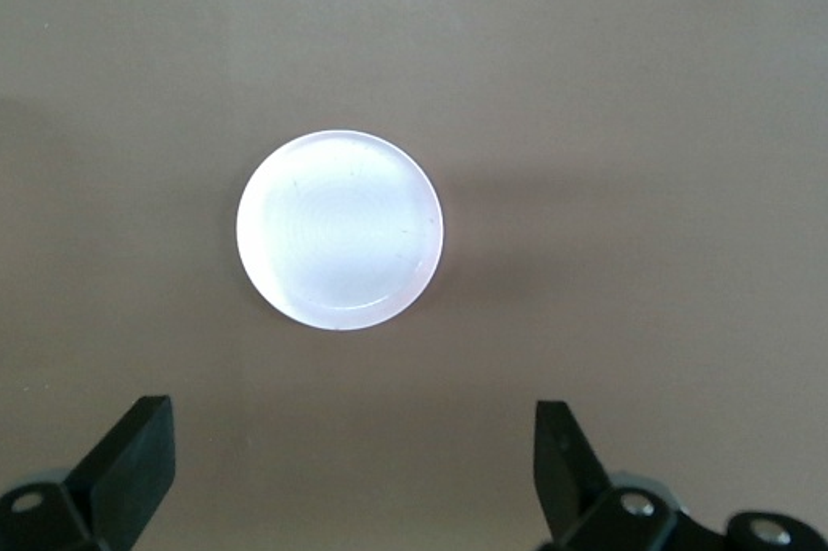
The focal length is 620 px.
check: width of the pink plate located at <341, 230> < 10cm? No.
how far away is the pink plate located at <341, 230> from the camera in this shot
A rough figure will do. 57cm.
